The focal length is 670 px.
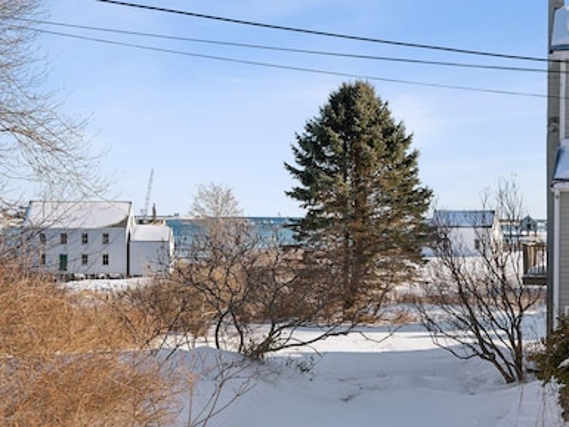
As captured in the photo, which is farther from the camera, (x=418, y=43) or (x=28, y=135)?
(x=28, y=135)

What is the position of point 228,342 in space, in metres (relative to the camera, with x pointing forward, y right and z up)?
(12.77, -1.07, -2.45)

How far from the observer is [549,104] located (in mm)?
15552

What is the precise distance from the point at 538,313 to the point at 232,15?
1804 cm

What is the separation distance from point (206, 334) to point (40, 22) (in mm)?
6628

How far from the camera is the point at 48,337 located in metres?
6.52

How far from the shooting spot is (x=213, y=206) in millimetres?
37697

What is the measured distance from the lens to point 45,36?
12.8m

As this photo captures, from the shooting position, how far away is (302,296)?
13302 mm

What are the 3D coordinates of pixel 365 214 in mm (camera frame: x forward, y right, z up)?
(25174, 3025, -58)

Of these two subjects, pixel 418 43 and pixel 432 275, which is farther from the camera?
pixel 432 275

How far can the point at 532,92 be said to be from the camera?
50.1 ft

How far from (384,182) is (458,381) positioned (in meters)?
12.8

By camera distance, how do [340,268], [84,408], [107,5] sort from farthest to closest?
[340,268], [107,5], [84,408]

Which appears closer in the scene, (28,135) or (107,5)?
(107,5)

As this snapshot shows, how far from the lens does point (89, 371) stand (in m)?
6.03

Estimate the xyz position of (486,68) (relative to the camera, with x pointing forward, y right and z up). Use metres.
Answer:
(10.96, 3.26, 2.33)

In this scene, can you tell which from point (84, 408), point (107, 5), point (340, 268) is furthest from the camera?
point (340, 268)

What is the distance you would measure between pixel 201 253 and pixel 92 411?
7920 millimetres

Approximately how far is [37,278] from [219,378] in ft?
10.7

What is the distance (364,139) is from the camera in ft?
82.5

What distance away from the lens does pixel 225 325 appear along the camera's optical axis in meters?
13.0

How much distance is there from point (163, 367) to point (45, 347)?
7.57 feet
